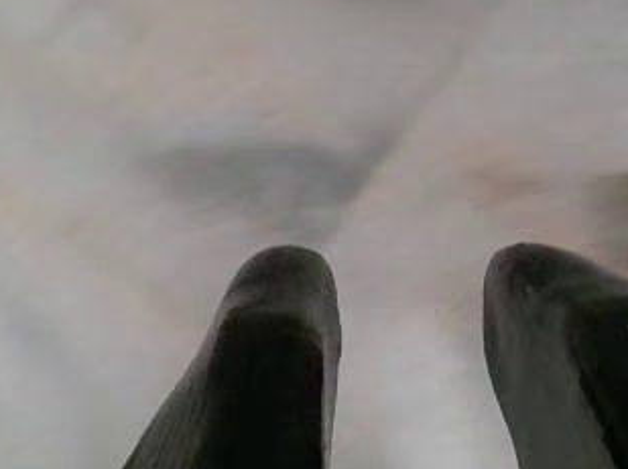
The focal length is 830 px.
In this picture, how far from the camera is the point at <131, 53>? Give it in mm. about 764 mm
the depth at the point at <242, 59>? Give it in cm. about 75.9 cm
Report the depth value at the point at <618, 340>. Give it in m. about 0.070 m
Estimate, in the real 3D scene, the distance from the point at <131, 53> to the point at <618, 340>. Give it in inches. about 29.2 in
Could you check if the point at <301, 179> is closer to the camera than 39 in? yes
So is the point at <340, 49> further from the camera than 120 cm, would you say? no
